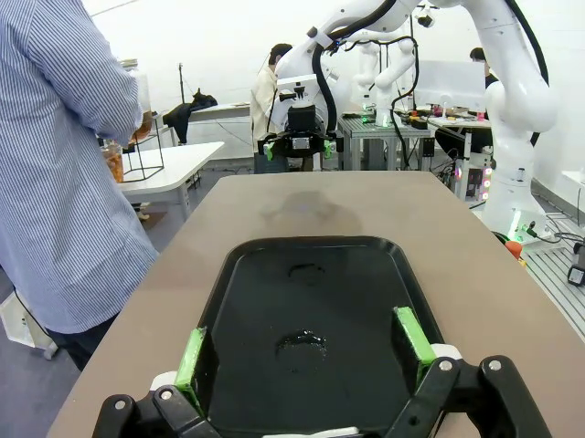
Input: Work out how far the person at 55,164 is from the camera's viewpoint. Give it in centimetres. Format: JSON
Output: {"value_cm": 35.5}
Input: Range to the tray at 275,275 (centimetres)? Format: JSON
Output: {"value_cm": 45.7}
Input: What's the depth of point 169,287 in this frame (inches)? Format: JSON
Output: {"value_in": 17.2}
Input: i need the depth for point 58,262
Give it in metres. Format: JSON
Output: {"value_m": 0.389}
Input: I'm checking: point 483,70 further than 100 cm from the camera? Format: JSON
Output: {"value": true}
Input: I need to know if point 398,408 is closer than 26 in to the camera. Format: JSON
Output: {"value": true}
